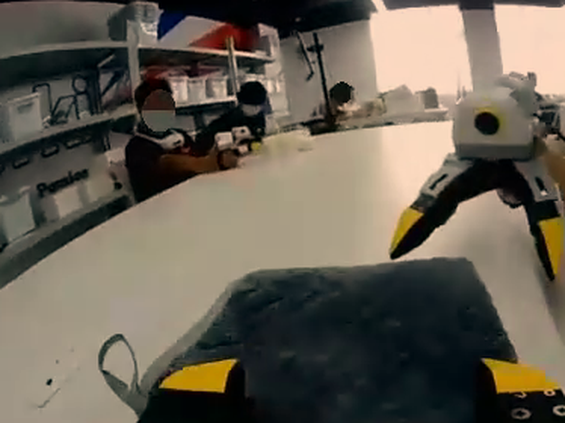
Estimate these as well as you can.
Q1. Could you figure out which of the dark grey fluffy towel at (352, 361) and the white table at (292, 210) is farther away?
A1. the white table

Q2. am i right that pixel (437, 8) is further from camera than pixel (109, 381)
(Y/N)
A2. Y

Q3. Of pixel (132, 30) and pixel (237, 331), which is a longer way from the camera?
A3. pixel (132, 30)

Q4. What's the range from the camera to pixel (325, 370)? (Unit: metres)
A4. about 0.135 meters

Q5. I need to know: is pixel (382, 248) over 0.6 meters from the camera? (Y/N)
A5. N

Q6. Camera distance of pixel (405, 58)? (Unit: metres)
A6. about 4.798 meters

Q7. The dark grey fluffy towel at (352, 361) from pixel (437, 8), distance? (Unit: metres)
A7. about 5.973 meters

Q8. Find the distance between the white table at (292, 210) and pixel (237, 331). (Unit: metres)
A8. about 0.402 meters

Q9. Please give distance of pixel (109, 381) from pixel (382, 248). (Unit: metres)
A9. about 0.324 meters

